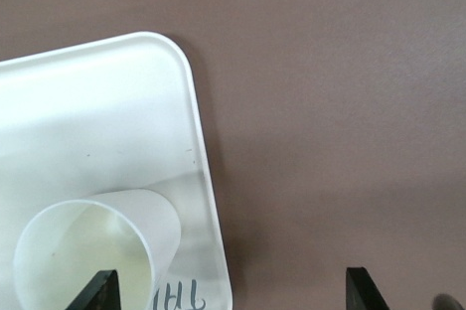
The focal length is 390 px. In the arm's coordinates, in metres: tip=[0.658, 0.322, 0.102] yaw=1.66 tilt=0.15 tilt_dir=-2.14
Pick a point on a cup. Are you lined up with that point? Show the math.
Cup: at (64, 246)
Where the gripper would land: (259, 214)
Gap right in the picture ≈ -0.123 m
Gap up in the picture ≈ -0.013 m
Picture right, in the arm's axes = (cos(yaw), sin(yaw)) = (cos(1.66), sin(1.66)) = (-0.089, 0.996)
Picture up, in the arm's axes = (-sin(yaw), cos(yaw)) = (-0.996, -0.089)
Move = gap right × picture right + gap up × picture up = -0.123 × (-0.089, 0.996) + (-0.013) × (-0.996, -0.089) = (0.024, -0.121) m
Target = tip + move = (0.658, 0.322) + (0.024, -0.121) = (0.682, 0.201) m
Distance to move = √(0.024² + (-0.121)²) = 0.123 m
Lined up (within 0.02 m)? 0.123 ≥ 0.02, so no
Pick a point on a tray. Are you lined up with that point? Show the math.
Tray: at (97, 117)
Where the gripper would land: (259, 214)
Gap right in the picture ≈ -0.116 m
Gap up in the picture ≈ 0.071 m
Picture right, in the arm's axes = (cos(yaw), sin(yaw)) = (cos(1.66), sin(1.66)) = (-0.089, 0.996)
Picture up, in the arm's axes = (-sin(yaw), cos(yaw)) = (-0.996, -0.089)
Move = gap right × picture right + gap up × picture up = -0.116 × (-0.089, 0.996) + 0.071 × (-0.996, -0.089) = (-0.060, -0.122) m
Target = tip + move = (0.658, 0.322) + (-0.060, -0.122) = (0.598, 0.200) m
Distance to move = √((-0.060)² + (-0.122)²) = 0.136 m
Lined up (within 0.02 m)? 0.136 ≥ 0.02, so no
